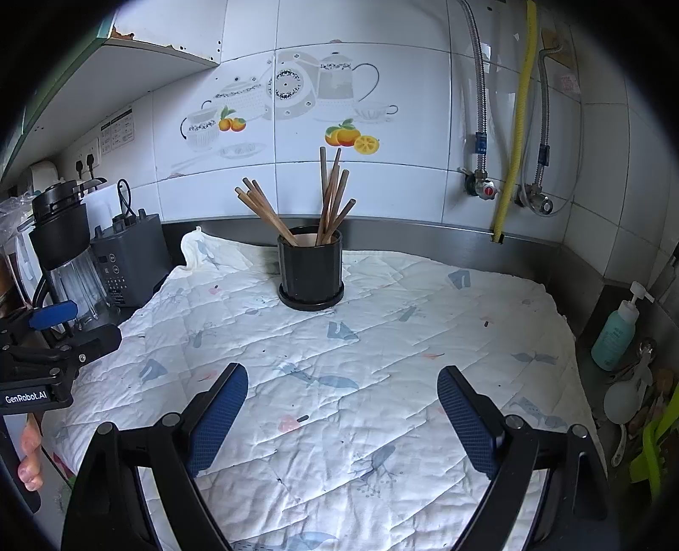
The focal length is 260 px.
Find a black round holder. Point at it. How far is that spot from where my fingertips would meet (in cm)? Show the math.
Where the fingertips would meet: at (343, 364), depth ≈ 12.9 cm
Black round holder: at (312, 285), depth ≈ 40.2 cm
Forward = object depth - fingertip depth = 40.2 - 12.9 = 27.3 cm
Right of the fingertips ≈ -4.5 cm
Down from the fingertips ≈ -4.7 cm
Total distance = √(forward² + right² + down²) = √(27.3² + (-4.5)² + (-4.7)²) = 28.1 cm
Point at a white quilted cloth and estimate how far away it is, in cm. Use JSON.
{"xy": [343, 450], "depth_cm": 22.0}
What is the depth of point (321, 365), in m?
0.32
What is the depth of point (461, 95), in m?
0.34
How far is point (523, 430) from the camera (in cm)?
5.8
